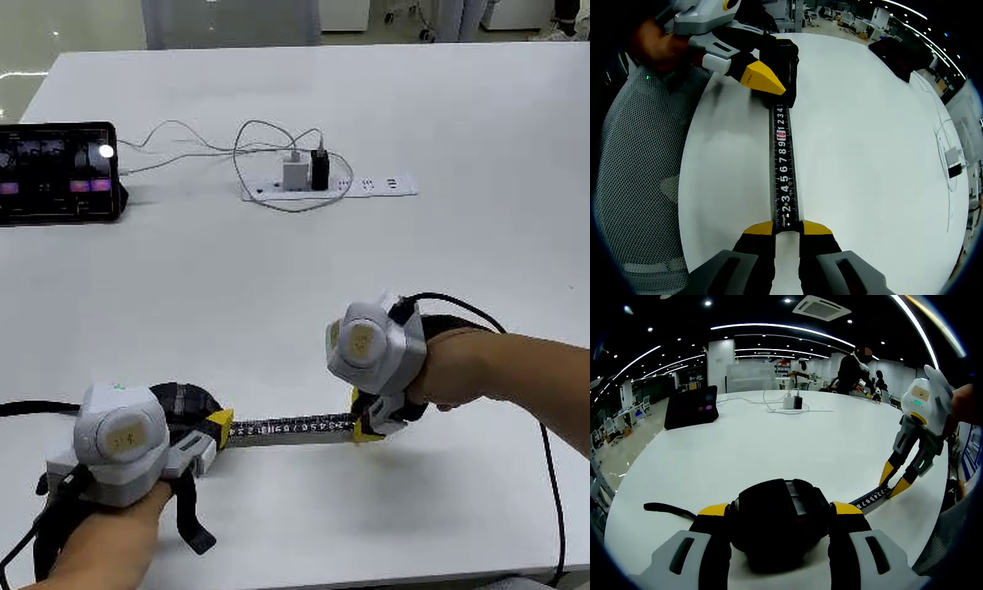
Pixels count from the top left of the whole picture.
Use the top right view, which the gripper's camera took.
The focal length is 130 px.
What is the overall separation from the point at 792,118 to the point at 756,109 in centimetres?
5.5

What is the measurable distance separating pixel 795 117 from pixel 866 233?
0.182m

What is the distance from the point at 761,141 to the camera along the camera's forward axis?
0.520 ft

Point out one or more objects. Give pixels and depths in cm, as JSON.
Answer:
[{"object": "rigid case", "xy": [783, 56], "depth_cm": 12.2}]

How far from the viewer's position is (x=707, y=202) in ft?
0.432

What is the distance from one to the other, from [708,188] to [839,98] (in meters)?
0.234

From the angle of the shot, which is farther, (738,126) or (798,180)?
(738,126)

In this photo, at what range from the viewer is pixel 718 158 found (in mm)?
151

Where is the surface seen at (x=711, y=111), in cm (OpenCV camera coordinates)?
(-12.6, -7.4, 17.9)

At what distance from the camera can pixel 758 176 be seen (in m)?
0.144

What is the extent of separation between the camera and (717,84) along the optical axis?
203mm

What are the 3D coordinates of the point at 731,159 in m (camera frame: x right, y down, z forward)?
(-0.069, 0.004, 0.151)

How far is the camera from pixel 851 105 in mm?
181

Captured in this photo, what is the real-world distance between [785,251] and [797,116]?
16.9 centimetres

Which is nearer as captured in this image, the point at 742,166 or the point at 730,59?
the point at 730,59

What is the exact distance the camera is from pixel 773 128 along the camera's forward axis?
0.143 meters

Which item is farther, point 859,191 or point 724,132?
point 724,132

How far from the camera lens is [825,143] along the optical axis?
0.158 m
